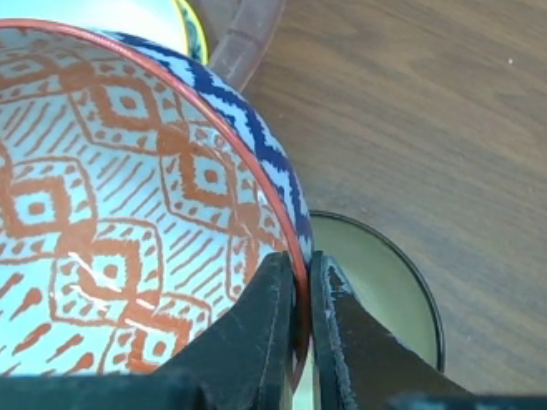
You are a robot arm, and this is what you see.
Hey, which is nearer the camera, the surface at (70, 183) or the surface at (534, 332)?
Between the surface at (70, 183) and the surface at (534, 332), the one that comes first in depth is the surface at (70, 183).
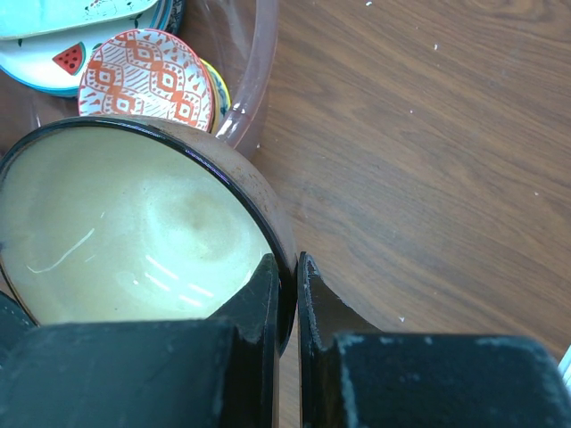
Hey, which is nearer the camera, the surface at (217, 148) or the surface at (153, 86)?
Between the surface at (217, 148) and the surface at (153, 86), the one that comes first in depth is the surface at (217, 148).
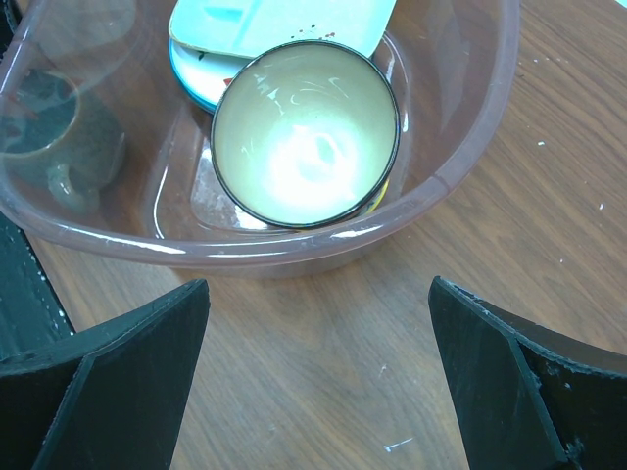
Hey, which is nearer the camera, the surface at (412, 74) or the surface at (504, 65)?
Between the surface at (412, 74) and the surface at (504, 65), the one that comes first in depth is the surface at (504, 65).
